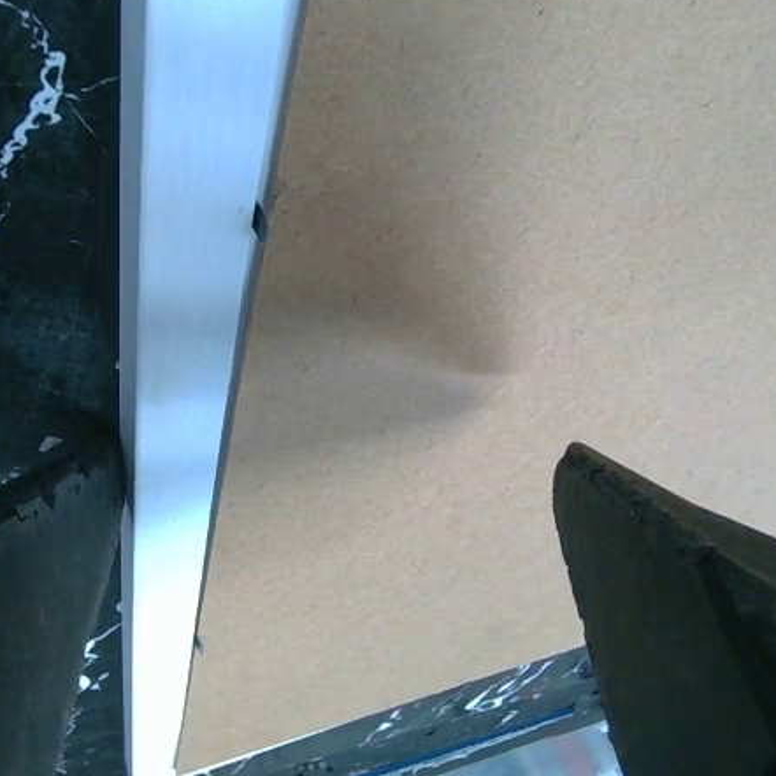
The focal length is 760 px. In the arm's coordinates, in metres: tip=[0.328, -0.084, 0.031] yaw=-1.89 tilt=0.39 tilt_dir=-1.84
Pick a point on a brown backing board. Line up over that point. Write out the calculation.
Brown backing board: pixel (689, 218)
Where the gripper would land: (323, 426)
Gap right in the picture ≈ 0.078 m
Gap up in the picture ≈ 0.030 m
Picture right, in the arm's axes = (cos(yaw), sin(yaw)) = (cos(-1.89), sin(-1.89)) = (-0.314, -0.949)
Picture up, in the arm's axes = (-sin(yaw), cos(yaw)) = (0.949, -0.314)
Move = gap right · picture right + gap up · picture up = 0.078 · (-0.314, -0.949) + 0.030 · (0.949, -0.314) = (0.004, -0.083) m
Goal = tip + move = (0.328, -0.084) + (0.004, -0.083) = (0.332, -0.167) m
Length of the move = √(0.004² + (-0.083)²) = 0.083 m
Already lined up (within 0.02 m)? 0.083 ≥ 0.02, so no
